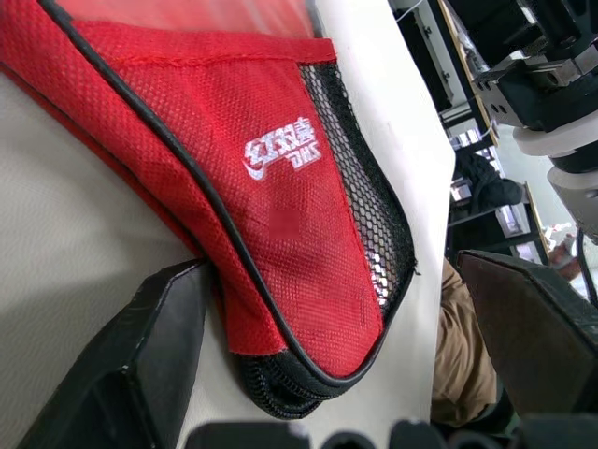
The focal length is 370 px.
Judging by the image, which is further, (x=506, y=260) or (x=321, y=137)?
(x=321, y=137)

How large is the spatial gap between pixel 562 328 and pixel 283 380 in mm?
69

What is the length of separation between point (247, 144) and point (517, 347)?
8.6 centimetres

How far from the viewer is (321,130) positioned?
0.500 feet

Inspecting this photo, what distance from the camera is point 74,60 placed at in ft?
0.24

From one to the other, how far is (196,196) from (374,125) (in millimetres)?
239

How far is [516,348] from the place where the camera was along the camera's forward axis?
7.7 centimetres

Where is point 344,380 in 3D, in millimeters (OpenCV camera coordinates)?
(14, 49, 116)

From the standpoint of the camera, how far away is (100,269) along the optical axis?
85 millimetres

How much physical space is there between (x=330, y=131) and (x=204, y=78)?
0.08 metres

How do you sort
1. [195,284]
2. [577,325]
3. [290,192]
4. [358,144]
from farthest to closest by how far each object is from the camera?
[358,144] → [290,192] → [195,284] → [577,325]

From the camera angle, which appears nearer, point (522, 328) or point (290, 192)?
point (522, 328)

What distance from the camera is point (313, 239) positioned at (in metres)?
0.12

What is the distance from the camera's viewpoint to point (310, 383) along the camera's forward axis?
10.6 centimetres

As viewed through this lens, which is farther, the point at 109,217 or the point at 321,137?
the point at 321,137

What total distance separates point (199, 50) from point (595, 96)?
0.519 ft

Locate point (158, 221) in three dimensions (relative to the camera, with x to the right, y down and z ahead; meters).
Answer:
(-0.037, -0.001, 0.097)

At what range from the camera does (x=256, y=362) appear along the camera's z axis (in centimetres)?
10.0

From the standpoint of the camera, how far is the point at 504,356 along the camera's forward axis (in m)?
0.08

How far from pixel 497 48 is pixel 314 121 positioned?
9.5cm

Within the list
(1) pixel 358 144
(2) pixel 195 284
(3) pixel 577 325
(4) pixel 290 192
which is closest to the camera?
(3) pixel 577 325

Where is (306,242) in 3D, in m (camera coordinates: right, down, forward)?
(0.003, 0.005, 0.116)

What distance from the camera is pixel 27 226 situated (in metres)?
0.07
